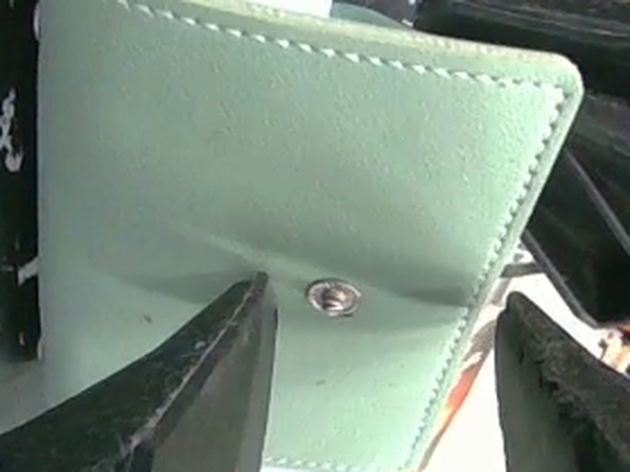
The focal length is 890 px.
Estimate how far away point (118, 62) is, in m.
0.121
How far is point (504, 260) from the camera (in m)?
0.141
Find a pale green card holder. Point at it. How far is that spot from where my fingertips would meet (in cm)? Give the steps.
Where the fingertips would meet: at (379, 299), depth ≈ 14.9 cm
Pale green card holder: at (233, 136), depth ≈ 12.6 cm
Ahead = object depth − fingertip depth = 12.6 − 14.9 = -2.3 cm
Right of the fingertips ≈ -2.0 cm
Down from the fingertips ≈ -2.6 cm
Straight-line distance = √(ahead² + right² + down²) = √((-2.3)² + (-2.0)² + (-2.6)²) = 4.0 cm
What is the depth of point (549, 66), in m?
0.118
